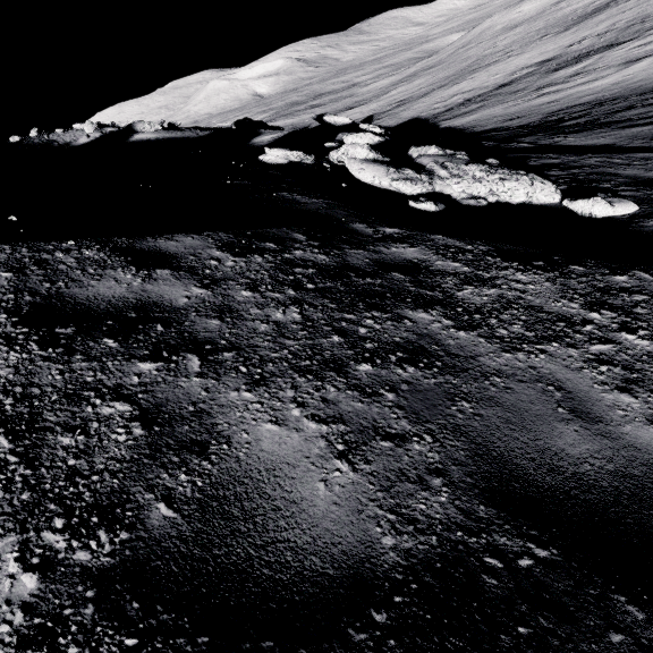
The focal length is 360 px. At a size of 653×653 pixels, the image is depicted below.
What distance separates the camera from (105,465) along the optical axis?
176 centimetres

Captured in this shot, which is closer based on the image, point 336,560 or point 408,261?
point 336,560

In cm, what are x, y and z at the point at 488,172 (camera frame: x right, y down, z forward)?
(301, -284, 684)

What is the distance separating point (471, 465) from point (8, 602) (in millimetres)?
2054

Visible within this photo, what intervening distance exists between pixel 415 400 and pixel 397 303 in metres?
1.14

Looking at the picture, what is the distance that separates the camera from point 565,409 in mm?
2282

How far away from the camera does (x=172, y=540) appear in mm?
1517

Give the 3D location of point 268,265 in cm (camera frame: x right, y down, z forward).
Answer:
(-57, -59, 356)

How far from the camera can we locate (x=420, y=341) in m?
2.75

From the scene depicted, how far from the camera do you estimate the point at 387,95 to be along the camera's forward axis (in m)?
57.3

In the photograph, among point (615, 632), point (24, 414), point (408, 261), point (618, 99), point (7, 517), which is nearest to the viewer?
point (615, 632)

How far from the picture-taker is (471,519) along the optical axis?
1.68 metres

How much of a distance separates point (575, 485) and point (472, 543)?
0.70 meters

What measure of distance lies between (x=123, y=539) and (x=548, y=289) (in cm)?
374

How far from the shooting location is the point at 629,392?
7.91 ft

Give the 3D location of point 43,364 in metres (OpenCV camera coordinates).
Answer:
(-1.76, 0.24, 2.25)

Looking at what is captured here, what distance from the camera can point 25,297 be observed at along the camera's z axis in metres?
2.81

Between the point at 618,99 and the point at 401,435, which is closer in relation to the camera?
the point at 401,435

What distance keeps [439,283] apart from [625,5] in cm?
4870

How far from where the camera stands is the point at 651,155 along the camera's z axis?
27.5 ft

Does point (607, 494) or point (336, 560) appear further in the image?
point (607, 494)

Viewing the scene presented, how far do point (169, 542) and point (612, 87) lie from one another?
2664 cm

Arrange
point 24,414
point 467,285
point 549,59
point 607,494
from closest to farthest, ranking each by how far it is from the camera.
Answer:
point 607,494 < point 24,414 < point 467,285 < point 549,59
